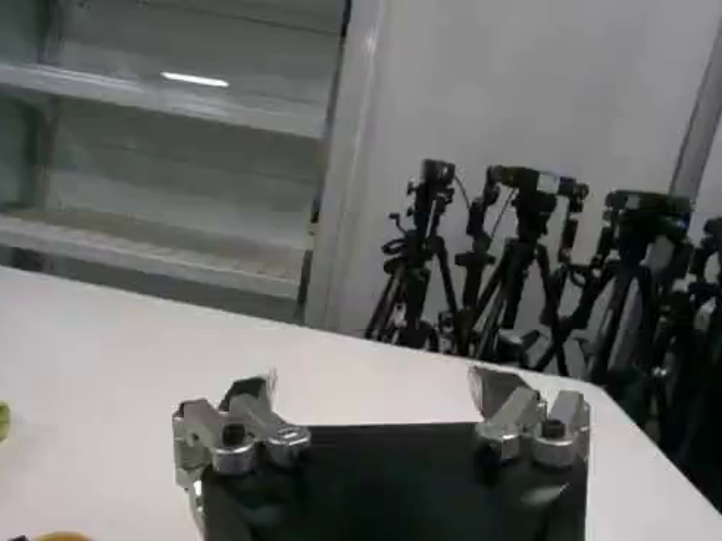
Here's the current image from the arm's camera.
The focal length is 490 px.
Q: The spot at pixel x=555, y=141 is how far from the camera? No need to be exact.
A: From the viewpoint of this photo, the spot at pixel x=555, y=141 is 1.6 m away.
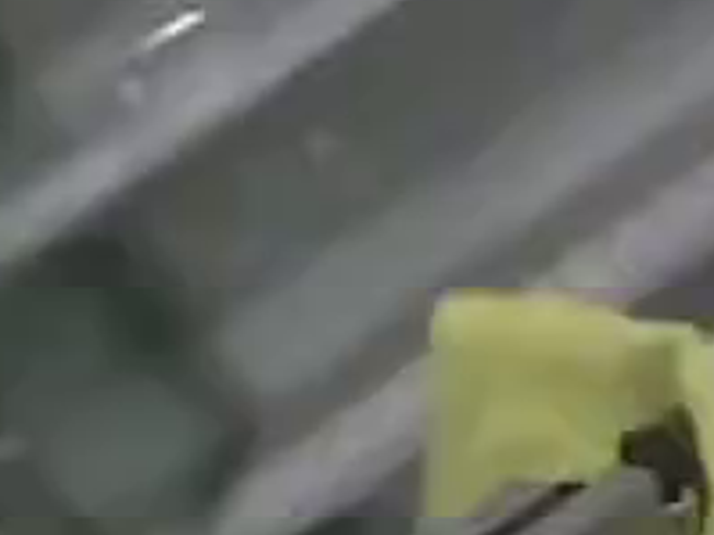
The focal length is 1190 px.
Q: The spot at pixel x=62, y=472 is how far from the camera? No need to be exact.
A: From the viewpoint of this photo, the spot at pixel x=62, y=472 is 1.1 m away.
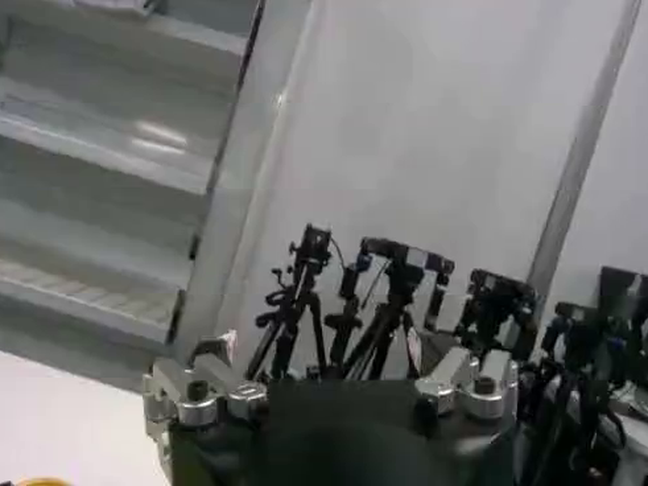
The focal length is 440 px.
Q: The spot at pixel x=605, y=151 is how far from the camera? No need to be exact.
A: From the viewpoint of this photo, the spot at pixel x=605, y=151 is 1.6 m away.
